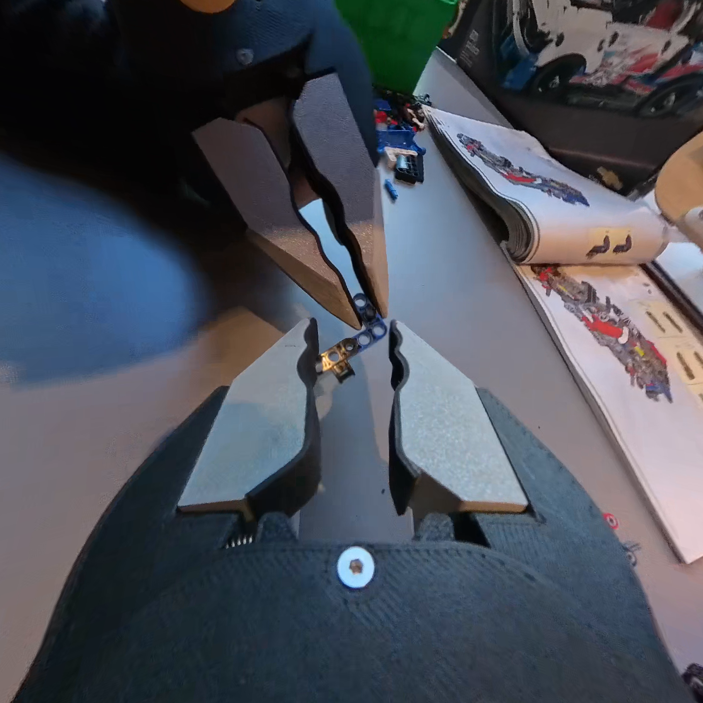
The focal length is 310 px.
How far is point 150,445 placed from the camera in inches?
5.64

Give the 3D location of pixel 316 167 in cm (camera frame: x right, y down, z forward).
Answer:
(-1.4, -7.6, 13.0)

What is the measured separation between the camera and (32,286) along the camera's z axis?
16.3 centimetres

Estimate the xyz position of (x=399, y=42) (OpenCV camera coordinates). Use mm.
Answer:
(56, -358, 363)

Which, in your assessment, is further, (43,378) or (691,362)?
(691,362)

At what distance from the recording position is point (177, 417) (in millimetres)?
152

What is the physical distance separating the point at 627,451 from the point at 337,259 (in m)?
0.248

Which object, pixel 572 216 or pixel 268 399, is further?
pixel 572 216

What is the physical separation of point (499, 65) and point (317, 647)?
0.712m

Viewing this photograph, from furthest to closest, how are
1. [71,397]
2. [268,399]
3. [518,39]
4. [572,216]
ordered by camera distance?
[518,39], [572,216], [71,397], [268,399]

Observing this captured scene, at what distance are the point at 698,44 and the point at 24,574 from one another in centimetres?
67.5

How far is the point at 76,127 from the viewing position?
200 millimetres

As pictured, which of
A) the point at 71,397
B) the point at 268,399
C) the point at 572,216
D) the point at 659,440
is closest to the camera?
the point at 268,399

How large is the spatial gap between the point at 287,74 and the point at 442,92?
0.461 metres

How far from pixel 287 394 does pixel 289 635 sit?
0.056 meters

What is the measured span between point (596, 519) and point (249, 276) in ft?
0.661

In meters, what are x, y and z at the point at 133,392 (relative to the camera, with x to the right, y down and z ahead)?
(-0.105, 0.020, 0.152)

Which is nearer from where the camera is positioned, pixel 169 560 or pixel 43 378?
pixel 169 560

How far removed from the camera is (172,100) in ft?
0.398

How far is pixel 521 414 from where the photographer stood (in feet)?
0.693

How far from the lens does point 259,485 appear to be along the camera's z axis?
66mm

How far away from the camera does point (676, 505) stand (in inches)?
8.07

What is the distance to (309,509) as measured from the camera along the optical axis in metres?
0.148
